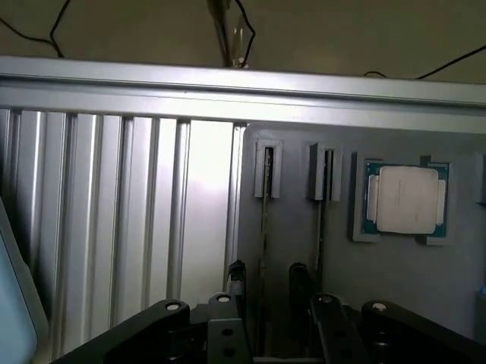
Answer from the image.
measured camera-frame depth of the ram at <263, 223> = 19.4 cm
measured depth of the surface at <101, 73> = 20.7 cm
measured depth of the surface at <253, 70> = 20.7 cm
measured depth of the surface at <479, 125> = 20.5 cm
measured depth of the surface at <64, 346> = 21.0 cm
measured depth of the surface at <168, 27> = 106.8 cm
